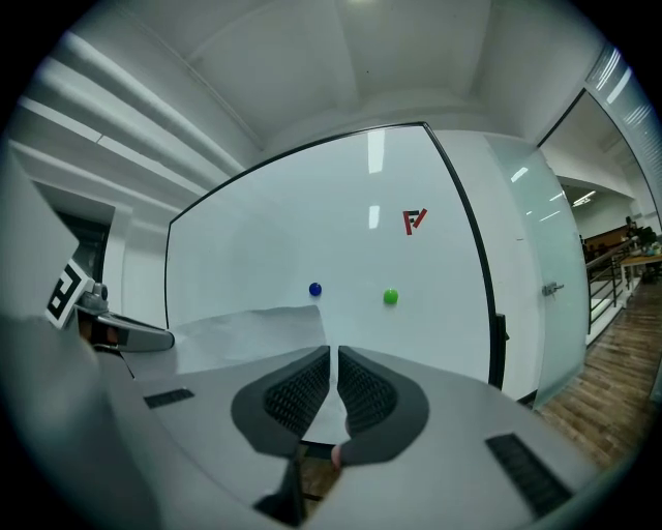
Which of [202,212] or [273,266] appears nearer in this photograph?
[273,266]

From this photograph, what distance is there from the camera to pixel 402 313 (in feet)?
1.007

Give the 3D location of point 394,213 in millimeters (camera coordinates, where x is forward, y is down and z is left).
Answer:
(338, -120, -141)

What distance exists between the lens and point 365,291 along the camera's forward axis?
0.331 m

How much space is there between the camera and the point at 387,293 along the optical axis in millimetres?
316

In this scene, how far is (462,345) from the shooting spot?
0.867 ft

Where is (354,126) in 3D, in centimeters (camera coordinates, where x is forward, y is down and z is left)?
(135.1, -149.2, -22.4)

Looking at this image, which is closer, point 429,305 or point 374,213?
point 429,305

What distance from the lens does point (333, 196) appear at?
378mm

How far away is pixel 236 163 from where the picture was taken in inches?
28.48

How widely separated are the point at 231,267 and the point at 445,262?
1.862 ft

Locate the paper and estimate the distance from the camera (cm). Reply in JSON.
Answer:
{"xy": [247, 331], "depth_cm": 37.6}

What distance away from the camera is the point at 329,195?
1.250 ft

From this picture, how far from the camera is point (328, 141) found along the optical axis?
1.337ft

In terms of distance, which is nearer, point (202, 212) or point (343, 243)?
point (343, 243)

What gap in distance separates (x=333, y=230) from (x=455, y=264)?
0.289 metres

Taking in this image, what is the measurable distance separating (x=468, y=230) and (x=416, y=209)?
0.439 feet

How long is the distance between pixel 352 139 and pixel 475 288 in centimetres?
51.4
